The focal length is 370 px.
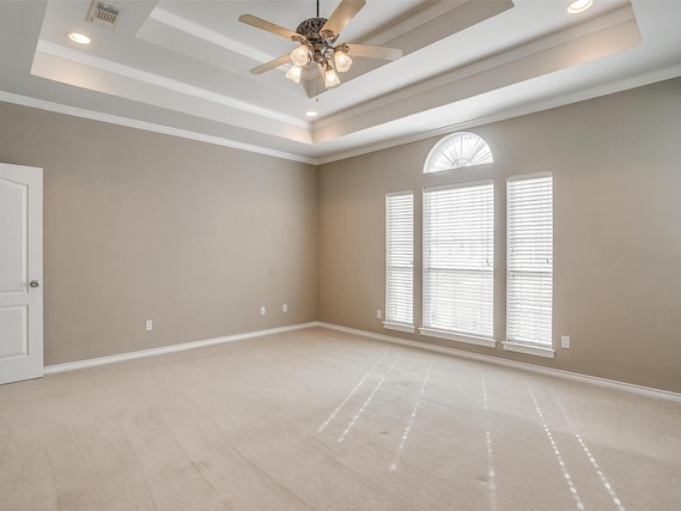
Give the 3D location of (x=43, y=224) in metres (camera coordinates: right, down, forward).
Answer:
(-3.13, -0.33, 3.80)

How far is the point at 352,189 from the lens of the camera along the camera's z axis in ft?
19.7

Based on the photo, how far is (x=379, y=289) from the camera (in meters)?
5.66

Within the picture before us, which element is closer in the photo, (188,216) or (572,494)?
(572,494)

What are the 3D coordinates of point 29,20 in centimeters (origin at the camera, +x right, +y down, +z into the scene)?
(-217, -163, 250)

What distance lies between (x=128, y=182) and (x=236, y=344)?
8.28 ft

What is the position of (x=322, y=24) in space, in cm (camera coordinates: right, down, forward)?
(-13, -164, 264)

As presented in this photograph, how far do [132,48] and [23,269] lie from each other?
2424 millimetres

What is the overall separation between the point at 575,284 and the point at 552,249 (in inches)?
16.2

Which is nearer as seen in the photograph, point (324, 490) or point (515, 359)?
point (324, 490)

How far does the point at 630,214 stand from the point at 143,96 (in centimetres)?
496

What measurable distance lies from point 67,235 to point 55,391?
1645mm

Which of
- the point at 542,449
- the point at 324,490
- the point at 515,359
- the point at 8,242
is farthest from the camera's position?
the point at 515,359

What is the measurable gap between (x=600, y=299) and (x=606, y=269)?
299mm

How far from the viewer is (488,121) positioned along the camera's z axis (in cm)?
449

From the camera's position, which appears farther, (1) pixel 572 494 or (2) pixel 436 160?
(2) pixel 436 160

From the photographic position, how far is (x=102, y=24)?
2.95 meters

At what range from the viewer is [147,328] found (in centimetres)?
457

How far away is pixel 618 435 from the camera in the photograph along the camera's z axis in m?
2.74

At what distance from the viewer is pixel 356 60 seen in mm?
3925

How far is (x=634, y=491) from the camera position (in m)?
2.12

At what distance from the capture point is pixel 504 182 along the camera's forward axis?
4.39 meters

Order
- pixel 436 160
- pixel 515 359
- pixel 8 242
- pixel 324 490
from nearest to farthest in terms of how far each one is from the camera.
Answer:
1. pixel 324 490
2. pixel 8 242
3. pixel 515 359
4. pixel 436 160
